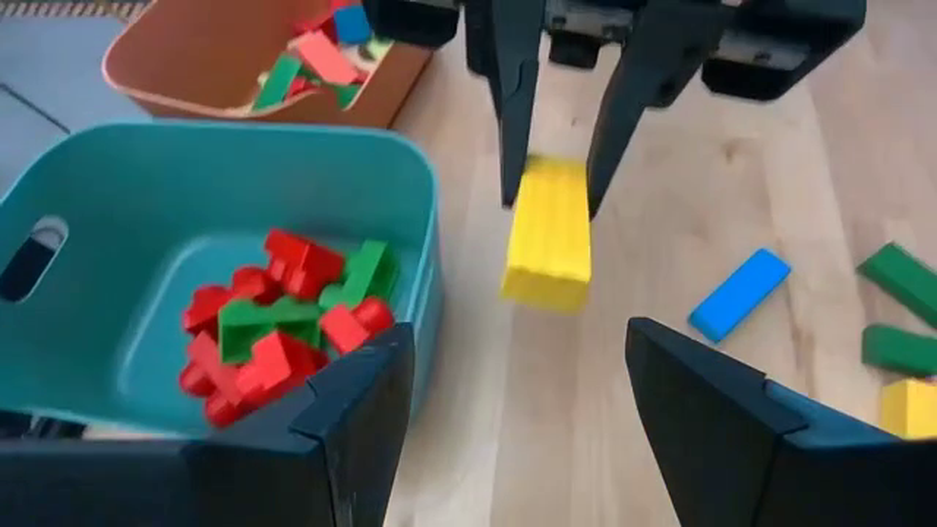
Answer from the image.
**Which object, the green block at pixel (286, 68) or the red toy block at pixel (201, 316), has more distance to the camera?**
the green block

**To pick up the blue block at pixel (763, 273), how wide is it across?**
roughly 2.3 cm

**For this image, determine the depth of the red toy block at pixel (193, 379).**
roughly 32.1 cm

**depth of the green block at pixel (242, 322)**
roughly 30.3 cm

